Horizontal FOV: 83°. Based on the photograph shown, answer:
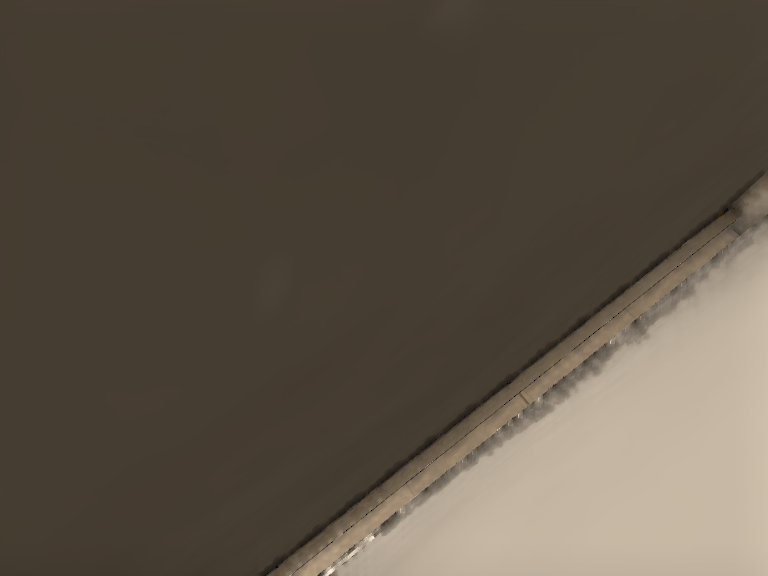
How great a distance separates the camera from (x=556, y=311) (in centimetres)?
75.7

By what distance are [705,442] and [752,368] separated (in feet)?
0.09

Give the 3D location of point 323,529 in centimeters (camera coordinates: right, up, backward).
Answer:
(-20.3, -81.1, -146.1)

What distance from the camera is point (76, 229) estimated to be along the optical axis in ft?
0.30

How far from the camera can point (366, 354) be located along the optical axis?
27.9 centimetres

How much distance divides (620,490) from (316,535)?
1.62 meters

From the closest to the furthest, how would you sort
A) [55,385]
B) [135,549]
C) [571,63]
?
[55,385]
[571,63]
[135,549]

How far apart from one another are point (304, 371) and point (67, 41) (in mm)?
187

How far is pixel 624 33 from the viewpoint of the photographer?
6.62 inches

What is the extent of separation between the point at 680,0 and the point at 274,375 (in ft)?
0.78

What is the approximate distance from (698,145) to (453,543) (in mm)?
450

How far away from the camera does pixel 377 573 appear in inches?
8.55

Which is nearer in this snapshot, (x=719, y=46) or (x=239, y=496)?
(x=719, y=46)

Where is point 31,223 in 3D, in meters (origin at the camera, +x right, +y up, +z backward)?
(-0.068, 0.013, -0.084)

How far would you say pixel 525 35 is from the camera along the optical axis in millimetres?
132

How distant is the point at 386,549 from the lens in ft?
1.03

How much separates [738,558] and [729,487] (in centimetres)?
1.4

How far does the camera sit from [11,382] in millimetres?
112

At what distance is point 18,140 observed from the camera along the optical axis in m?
0.07

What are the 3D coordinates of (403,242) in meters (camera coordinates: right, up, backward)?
(0.008, 0.020, -0.189)

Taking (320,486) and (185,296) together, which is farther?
(320,486)

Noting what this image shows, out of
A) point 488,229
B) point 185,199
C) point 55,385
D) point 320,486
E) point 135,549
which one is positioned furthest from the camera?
point 320,486

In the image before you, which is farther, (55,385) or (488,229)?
(488,229)
